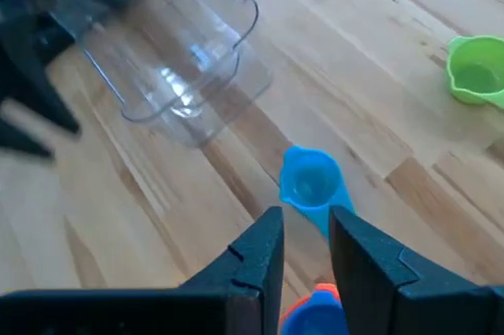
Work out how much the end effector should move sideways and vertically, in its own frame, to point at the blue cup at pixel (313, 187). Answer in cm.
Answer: 2.6 cm right, 8.9 cm down
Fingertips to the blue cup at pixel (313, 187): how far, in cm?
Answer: 23.7 cm
